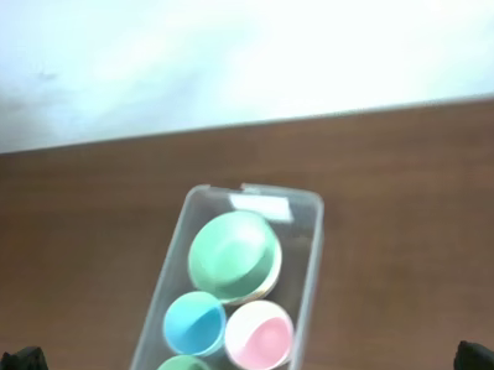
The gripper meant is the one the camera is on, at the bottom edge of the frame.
Does the hand's line of travel pass the container at 287,206 at a distance of 2 inches or less? no
How far does the blue cup at 193,322 sit from the gripper fingertips? Tell me briefly. About 16.3 inches from the blue cup at 193,322.
Is the pink cup at 260,329 to the gripper's left or to its right? Tell me briefly. Right, no doubt.
How far does the TCP still need to travel forward to reach the level of the pink cup at 260,329? Answer in a sentence. I'd say 11.2 inches.
